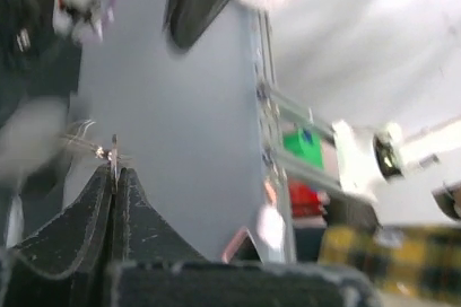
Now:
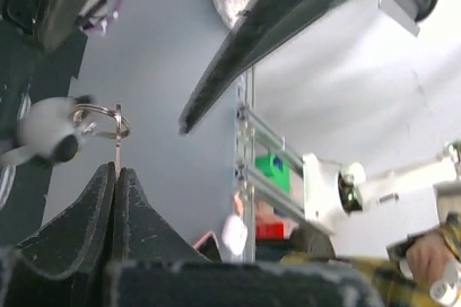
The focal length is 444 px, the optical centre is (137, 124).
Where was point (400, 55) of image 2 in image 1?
out of view
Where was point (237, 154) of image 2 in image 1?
[263, 136]
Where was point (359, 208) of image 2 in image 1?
[399, 172]
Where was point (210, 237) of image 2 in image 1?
[244, 232]
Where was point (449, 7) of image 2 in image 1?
out of view
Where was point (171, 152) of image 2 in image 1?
[191, 152]
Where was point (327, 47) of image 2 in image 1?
[345, 1]
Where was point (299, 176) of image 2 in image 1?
[332, 147]
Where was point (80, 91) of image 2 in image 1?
[80, 107]
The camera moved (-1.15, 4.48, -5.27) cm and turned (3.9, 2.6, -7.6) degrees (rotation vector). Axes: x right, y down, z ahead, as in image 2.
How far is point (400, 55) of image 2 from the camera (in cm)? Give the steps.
Same point in image 1: out of view, so can't triangulate
Depth ≈ 121.9 cm
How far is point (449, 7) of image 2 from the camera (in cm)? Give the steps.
Same point in image 1: out of view, so can't triangulate
Depth ≈ 104.7 cm
